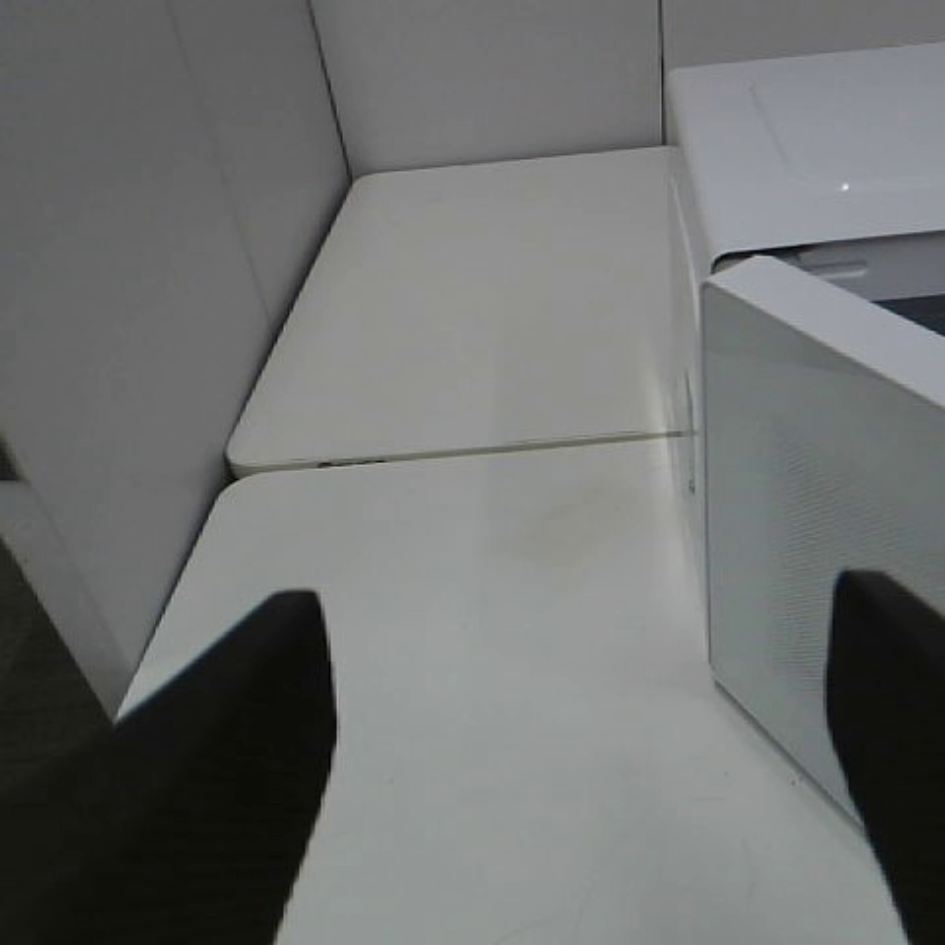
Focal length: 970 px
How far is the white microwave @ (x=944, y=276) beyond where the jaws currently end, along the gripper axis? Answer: Roughly 28.8 centimeters
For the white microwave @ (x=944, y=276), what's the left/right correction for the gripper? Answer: 15.2 centimeters right
